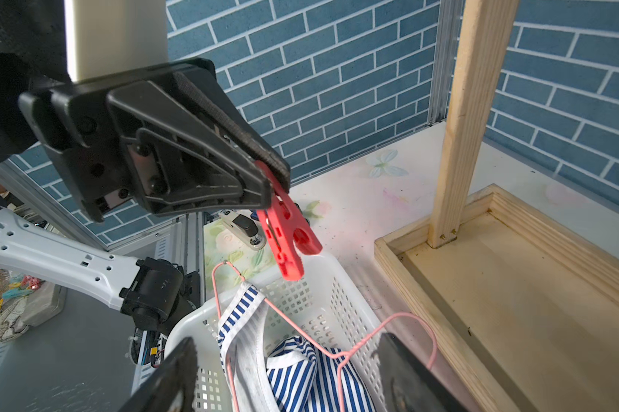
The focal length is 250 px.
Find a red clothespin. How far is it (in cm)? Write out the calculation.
Pixel: (284, 229)
Edge pixels: (262, 227), (299, 209)
Apparent size = sqrt((299 - 262)**2 + (227 - 209)**2) = 41 px
True size ~ 1.9 cm
Depth = focal length * true size / apparent size = 250 * 1.9 / 41 = 11.6 cm
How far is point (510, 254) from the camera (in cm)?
40.4
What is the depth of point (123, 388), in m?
0.42
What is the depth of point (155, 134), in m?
0.10
